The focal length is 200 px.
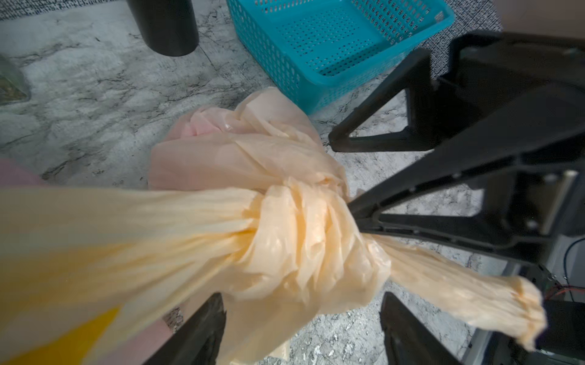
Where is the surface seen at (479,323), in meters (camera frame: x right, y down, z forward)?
(0.083, 0.060, 0.094)

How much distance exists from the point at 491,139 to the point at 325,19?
0.471 m

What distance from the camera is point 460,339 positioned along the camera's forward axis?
27.0 centimetres

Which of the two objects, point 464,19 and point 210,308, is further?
point 464,19

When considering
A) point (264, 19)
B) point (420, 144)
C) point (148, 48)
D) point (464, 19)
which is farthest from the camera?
point (464, 19)

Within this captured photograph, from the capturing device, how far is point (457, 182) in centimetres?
7.1

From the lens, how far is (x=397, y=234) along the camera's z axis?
9.4cm

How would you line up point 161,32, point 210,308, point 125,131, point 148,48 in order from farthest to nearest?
point 148,48
point 161,32
point 125,131
point 210,308

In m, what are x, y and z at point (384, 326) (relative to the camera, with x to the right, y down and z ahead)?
(0.036, 0.055, 0.085)

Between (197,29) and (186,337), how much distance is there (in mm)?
415

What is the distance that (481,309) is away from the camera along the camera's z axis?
0.303 feet

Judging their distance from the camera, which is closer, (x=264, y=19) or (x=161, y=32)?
(x=264, y=19)

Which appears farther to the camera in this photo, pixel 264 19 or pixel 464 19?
pixel 464 19

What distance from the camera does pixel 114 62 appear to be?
0.919ft

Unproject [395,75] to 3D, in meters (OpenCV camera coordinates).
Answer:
(0.059, -0.064, 0.125)

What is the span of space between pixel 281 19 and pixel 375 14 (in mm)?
202

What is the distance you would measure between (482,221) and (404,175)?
0.130ft

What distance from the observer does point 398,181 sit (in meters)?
0.080

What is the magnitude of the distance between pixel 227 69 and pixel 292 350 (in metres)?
0.368

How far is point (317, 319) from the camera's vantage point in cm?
23.7

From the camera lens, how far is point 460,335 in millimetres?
272

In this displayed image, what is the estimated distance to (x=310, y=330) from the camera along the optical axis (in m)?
0.231

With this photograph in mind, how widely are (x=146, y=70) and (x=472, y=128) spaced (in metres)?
0.375
